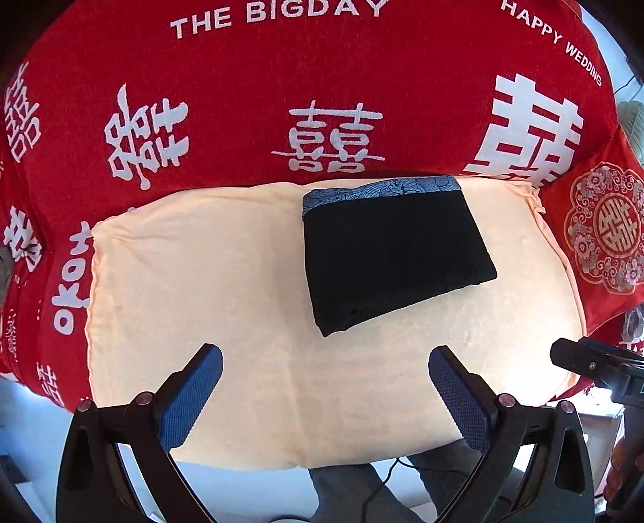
camera-to-point 193,193 distance ... 43 centimetres
distant one of point 212,103, point 473,339 ... point 473,339
camera depth of point 494,213 ... 43 centimetres
depth at point 309,317 ... 37 centimetres
range to point 407,219 ... 35 centimetres
